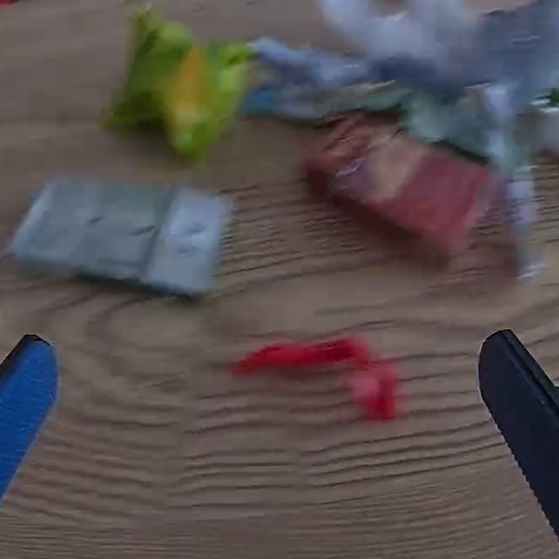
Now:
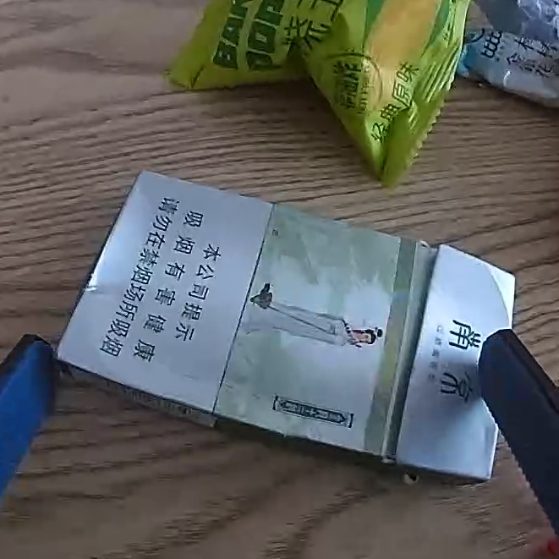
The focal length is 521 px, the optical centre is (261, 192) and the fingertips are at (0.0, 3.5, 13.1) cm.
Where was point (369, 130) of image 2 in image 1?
[176, 140]
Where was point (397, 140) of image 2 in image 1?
[198, 143]
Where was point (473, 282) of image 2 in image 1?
[203, 205]
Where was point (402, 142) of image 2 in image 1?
[200, 143]
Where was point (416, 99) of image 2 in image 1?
[210, 122]
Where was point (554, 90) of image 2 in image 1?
[320, 111]
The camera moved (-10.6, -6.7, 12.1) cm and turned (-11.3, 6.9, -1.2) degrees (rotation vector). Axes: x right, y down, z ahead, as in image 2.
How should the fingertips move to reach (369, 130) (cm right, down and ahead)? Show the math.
Same point in image 1: (176, 140)
Lens distortion: small
With the camera's turn undone = (176, 140) rotated by (11.3, -6.9, 1.2) degrees = (107, 27)
Parallax in x = 107 − 369 = -262 px
Pixels from centre = 107 − 261 = -154 px
Depth = (focal length × move right − pixels from centre × move ahead) / parallax = (521 × (-10.6) − (-154) × 12.1) / (-262) = (-5522.6 − (-1863.4)) / (-262) = -3659.2 / (-262) = 14.0 cm
Right of the camera = (x − centre x) × depth / focal length = (369 − 261) × 14.0 / 521 = 2.9 cm
Down from the camera = (y − centre y) × depth / focal length = (130 − 192) × 14.0 / 521 = -1.7 cm
From the fingertips = (right, down, depth) − fingertips = (2.9, -1.7, 14.0) − (0.0, 3.5, 13.1) = (2.9, -5.2, 0.9) cm
Would closing now pinch that exact spot? no
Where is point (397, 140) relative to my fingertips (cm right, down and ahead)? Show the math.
Same point in image 1: (198, 143)
Lens distortion: small
With the camera's turn undone = (198, 143) rotated by (11.3, -6.9, 1.2) degrees = (131, 31)
Parallax in x = 131 − 397 = -266 px
Pixels from centre = 131 − 261 = -130 px
Depth = (focal length × move right − pixels from centre × move ahead) / parallax = (521 × (-10.6) − (-130) × 12.1) / (-266) = (-5522.6 − (-1573)) / (-266) = -3949.6 / (-266) = 14.8 cm
Right of the camera = (x − centre x) × depth / focal length = (397 − 261) × 14.8 / 521 = 3.9 cm
Down from the camera = (y − centre y) × depth / focal length = (140 − 192) × 14.8 / 521 = -1.5 cm
From the fingertips = (right, down, depth) − fingertips = (3.9, -1.5, 14.8) − (0.0, 3.5, 13.1) = (3.9, -5.0, 1.7) cm
Would closing now pinch that exact spot? no
